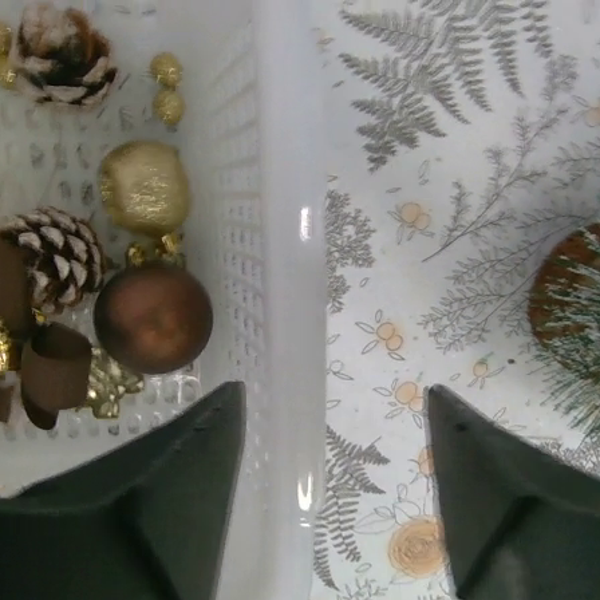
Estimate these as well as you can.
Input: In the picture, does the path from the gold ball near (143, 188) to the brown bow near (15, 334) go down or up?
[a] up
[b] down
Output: b
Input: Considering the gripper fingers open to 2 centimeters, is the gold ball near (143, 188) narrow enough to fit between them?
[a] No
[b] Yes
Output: a
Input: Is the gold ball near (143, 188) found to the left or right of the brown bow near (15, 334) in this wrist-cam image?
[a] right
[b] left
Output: a
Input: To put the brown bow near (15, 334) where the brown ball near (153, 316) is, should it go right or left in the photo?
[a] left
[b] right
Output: b
